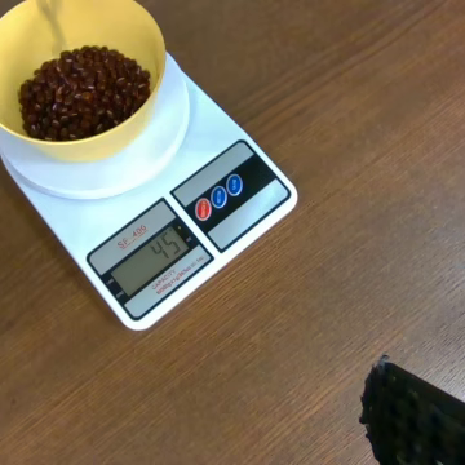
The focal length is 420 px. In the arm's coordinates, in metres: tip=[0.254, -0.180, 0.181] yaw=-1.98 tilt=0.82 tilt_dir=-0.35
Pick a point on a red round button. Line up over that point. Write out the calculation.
Red round button: pixel (203, 206)
Spot straight below the gripper: (192, 388)
Offset right in the picture ≈ 0.008 m
Offset up in the picture ≈ 0.119 m
Picture right, in the arm's axes = (cos(yaw), sin(yaw)) = (cos(-1.98), sin(-1.98)) = (-0.398, -0.917)
Picture up, in the arm's axes = (-sin(yaw), cos(yaw)) = (0.917, -0.398)
Move = offset right * picture right + offset up * picture up = 0.008 * (-0.398, -0.917) + 0.119 * (0.917, -0.398) = (0.106, -0.055) m
Goal = tip + move = (0.254, -0.180) + (0.106, -0.055) = (0.360, -0.235) m
Length of the move = sqrt(0.106^2 + (-0.055)^2) = 0.119 m
Lined up already (within 0.02 m)? 0.119 >= 0.02, so no
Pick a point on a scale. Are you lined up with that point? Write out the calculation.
Scale: pixel (154, 212)
Spot straight below the gripper: (192, 388)
Offset right in the picture ≈ -0.026 m
Offset up in the picture ≈ 0.114 m
Picture right, in the arm's axes = (cos(yaw), sin(yaw)) = (cos(-1.98), sin(-1.98)) = (-0.398, -0.917)
Picture up, in the arm's axes = (-sin(yaw), cos(yaw)) = (0.917, -0.398)
Move = offset right * picture right + offset up * picture up = -0.026 * (-0.398, -0.917) + 0.114 * (0.917, -0.398) = (0.115, -0.022) m
Goal = tip + move = (0.254, -0.180) + (0.115, -0.022) = (0.369, -0.202) m
Length of the move = sqrt(0.115^2 + (-0.022)^2) = 0.117 m
Lined up (within 0.02 m)? 0.117 >= 0.02, so no
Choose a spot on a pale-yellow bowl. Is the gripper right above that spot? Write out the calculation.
Pale-yellow bowl: pixel (65, 25)
Spot straight below the gripper: (192, 388)
Offset right in the picture ≈ -0.087 m
Offset up in the picture ≈ 0.239 m
Picture right, in the arm's axes = (cos(yaw), sin(yaw)) = (cos(-1.98), sin(-1.98)) = (-0.398, -0.917)
Picture up, in the arm's axes = (-sin(yaw), cos(yaw)) = (0.917, -0.398)
Move = offset right * picture right + offset up * picture up = -0.087 * (-0.398, -0.917) + 0.239 * (0.917, -0.398) = (0.254, -0.015) m
Goal = tip + move = (0.254, -0.180) + (0.254, -0.015) = (0.508, -0.195) m
Length of the move = sqrt(0.254^2 + (-0.015)^2) = 0.254 m
Lined up (within 0.02 m)? 0.254 >= 0.02, so no
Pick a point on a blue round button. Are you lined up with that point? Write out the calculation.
Blue round button: pixel (234, 180)
Spot straight below the gripper: (192, 388)
Offset right in the picture ≈ 0.031 m
Offset up in the picture ≈ 0.139 m
Picture right, in the arm's axes = (cos(yaw), sin(yaw)) = (cos(-1.98), sin(-1.98)) = (-0.398, -0.917)
Picture up, in the arm's axes = (-sin(yaw), cos(yaw)) = (0.917, -0.398)
Move = offset right * picture right + offset up * picture up = 0.031 * (-0.398, -0.917) + 0.139 * (0.917, -0.398) = (0.115, -0.084) m
Goal = tip + move = (0.254, -0.180) + (0.115, -0.084) = (0.369, -0.264) m
Length of the move = sqrt(0.115^2 + (-0.084)^2) = 0.142 m
Lined up (within 0.02 m)? 0.142 >= 0.02, so no
